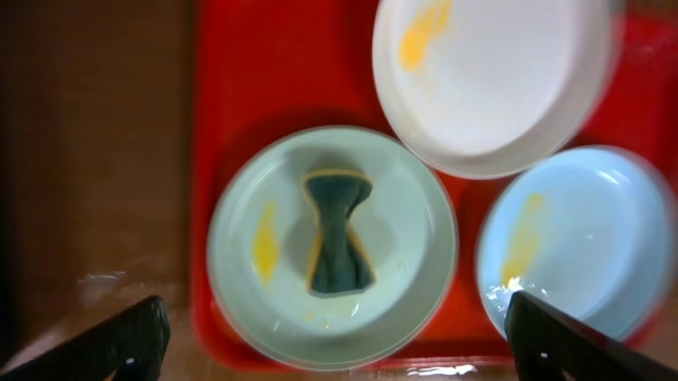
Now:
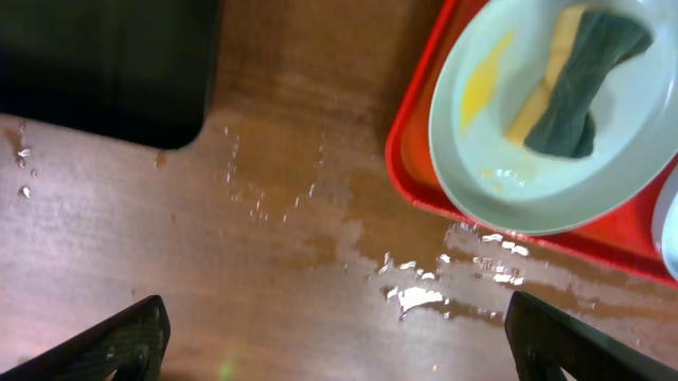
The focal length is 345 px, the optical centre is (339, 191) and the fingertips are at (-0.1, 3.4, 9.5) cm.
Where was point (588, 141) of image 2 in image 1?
[362, 273]
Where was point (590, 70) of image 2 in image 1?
[330, 222]
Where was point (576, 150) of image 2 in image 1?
[357, 283]
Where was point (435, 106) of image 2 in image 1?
[223, 277]
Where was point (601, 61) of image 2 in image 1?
[332, 216]
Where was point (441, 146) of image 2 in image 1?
[245, 311]
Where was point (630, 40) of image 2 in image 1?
[349, 193]
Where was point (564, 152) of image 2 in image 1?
[349, 287]
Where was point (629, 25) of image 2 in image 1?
[342, 183]
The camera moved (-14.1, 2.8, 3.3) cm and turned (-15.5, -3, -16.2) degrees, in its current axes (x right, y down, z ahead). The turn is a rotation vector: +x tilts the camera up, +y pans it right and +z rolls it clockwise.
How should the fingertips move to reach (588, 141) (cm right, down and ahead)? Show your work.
Same point in image 1: (362, 273)
Lens distortion: small
Corrected for the turn = (362, 273) rotated by (15.5, 3, 16.2) degrees = (369, 185)
Parallax in x = 369 - 588 = -219 px
Pixels from centre = 369 - 339 = 30 px
Depth = (focal length · move right - pixels from centre · move ahead) / parallax = (345 · (-14.1) - 30 · 3.3) / (-219) = (-4864.5 - 99) / (-219) = -4963.5 / (-219) = 22.7 cm
Right of the camera ≈ 16.6 cm
Down from the camera ≈ -3.3 cm
From the fingertips = (right, down, depth) - fingertips = (16.6, -3.3, 22.7) - (-0.1, 3.4, 9.5) = (16.7, -6.7, 13.2) cm
Between the fingers? no
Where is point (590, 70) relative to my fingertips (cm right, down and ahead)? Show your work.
Same point in image 1: (330, 222)
Lens distortion: small
Corrected for the turn = (330, 222) rotated by (15.5, 3, 16.2) degrees = (353, 128)
Parallax in x = 353 - 590 = -237 px
Pixels from centre = 353 - 339 = 14 px
Depth = (focal length · move right - pixels from centre · move ahead) / parallax = (345 · (-14.1) - 14 · 3.3) / (-237) = (-4864.5 - 46.2) / (-237) = -4910.7 / (-237) = 20.7 cm
Right of the camera ≈ 15.3 cm
Down from the camera ≈ -7.4 cm
From the fingertips = (right, down, depth) - fingertips = (15.3, -7.4, 20.7) - (-0.1, 3.4, 9.5) = (15.4, -10.8, 11.2) cm
Between the fingers? no
